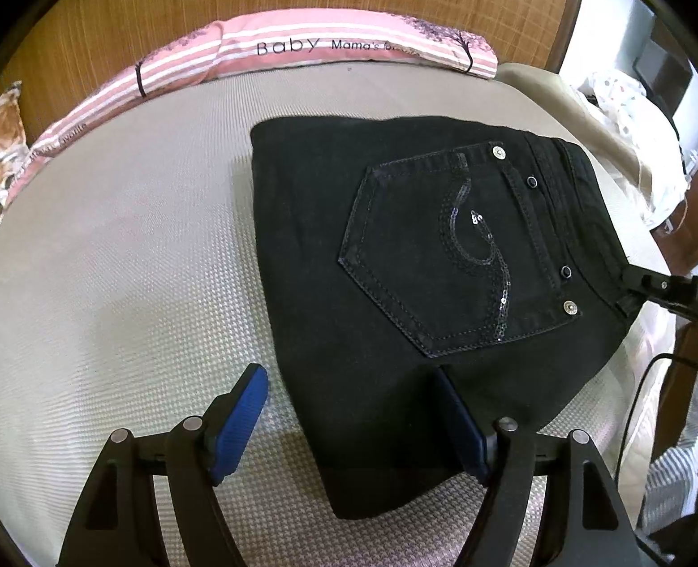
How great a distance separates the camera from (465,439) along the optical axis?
0.071m

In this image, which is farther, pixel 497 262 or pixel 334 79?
pixel 334 79

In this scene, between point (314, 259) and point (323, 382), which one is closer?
point (323, 382)

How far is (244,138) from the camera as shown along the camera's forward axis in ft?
0.735

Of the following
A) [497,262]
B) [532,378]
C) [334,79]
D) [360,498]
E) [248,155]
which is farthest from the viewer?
[334,79]

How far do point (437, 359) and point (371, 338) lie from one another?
0.033 m

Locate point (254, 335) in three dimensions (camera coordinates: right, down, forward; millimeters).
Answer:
(-50, 27, 140)

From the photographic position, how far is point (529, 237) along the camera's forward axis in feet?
0.493

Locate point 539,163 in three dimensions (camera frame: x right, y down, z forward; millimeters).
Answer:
(150, -97, 165)

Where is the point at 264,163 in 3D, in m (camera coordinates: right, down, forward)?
(-0.053, -0.075, 0.156)

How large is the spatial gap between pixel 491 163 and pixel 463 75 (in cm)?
43.3

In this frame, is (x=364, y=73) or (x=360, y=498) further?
(x=364, y=73)

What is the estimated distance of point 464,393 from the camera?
87 mm

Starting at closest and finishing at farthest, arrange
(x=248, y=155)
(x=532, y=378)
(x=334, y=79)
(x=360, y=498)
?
1. (x=360, y=498)
2. (x=532, y=378)
3. (x=248, y=155)
4. (x=334, y=79)

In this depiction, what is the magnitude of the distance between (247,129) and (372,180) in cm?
16.8

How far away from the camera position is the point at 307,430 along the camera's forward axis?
0.110m

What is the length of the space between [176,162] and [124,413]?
0.704 feet

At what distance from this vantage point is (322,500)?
10.1 cm

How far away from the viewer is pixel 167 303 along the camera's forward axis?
0.464ft

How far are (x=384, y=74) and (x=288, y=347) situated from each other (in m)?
0.420

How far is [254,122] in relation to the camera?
23.7cm

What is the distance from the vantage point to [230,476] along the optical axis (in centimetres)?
10.2

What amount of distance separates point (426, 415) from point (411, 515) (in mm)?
58
